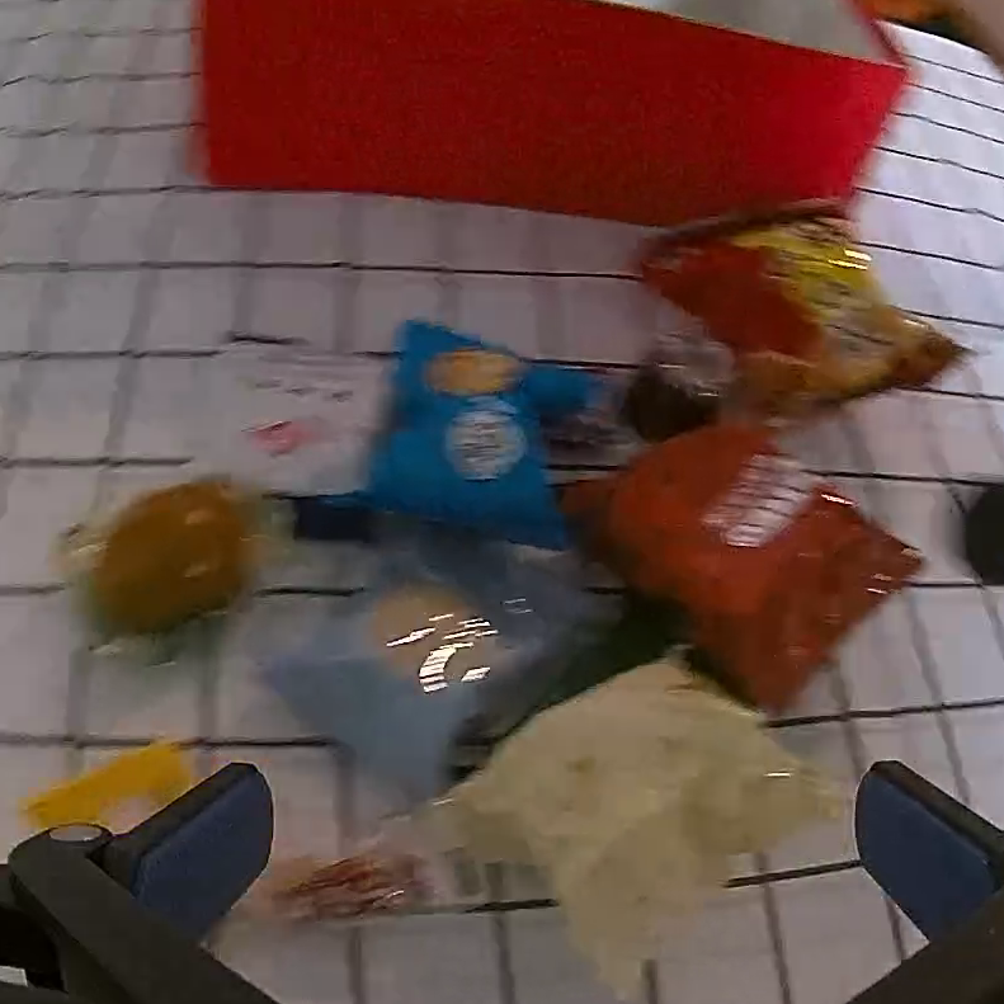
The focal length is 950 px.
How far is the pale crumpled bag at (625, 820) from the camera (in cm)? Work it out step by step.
Real size ≈ 6.4 cm
Opposite edges: (551, 890), (748, 707)
Size in pixels = sqrt((748 - 551)^2 + (890 - 707)^2) = 269 px
Distance = focal length * real size / size in pixels = 950 * 6.4 / 269 = 22.6 cm
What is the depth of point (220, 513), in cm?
25.1
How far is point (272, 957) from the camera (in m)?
0.22
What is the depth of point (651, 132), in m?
0.35
